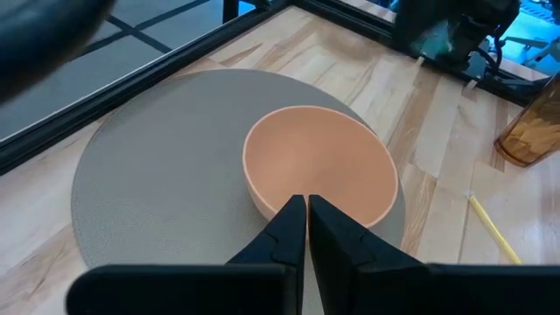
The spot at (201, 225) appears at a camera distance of 28.4cm.
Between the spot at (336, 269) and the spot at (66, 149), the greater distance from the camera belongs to the spot at (66, 149).
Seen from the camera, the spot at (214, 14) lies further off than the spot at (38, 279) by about 195.0cm.
